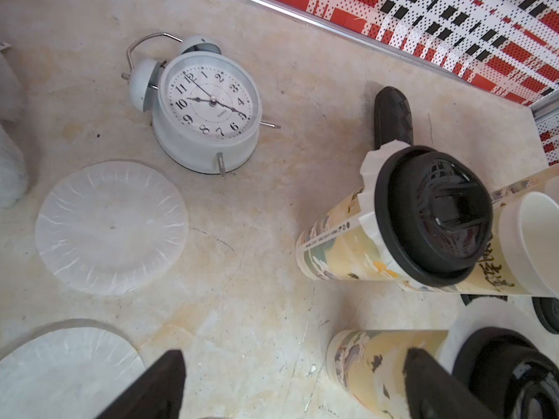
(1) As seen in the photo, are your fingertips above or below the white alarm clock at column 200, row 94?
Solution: below
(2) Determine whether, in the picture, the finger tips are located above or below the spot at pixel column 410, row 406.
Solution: above
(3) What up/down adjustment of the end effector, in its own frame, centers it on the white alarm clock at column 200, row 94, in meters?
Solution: up by 0.056 meters
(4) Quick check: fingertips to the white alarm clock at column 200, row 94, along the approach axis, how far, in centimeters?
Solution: ~24.4 centimeters
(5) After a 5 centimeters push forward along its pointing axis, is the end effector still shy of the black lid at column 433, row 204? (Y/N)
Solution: Y
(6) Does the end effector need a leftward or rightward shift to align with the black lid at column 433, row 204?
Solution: right
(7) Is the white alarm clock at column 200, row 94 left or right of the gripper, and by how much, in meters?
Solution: left by 0.096 meters
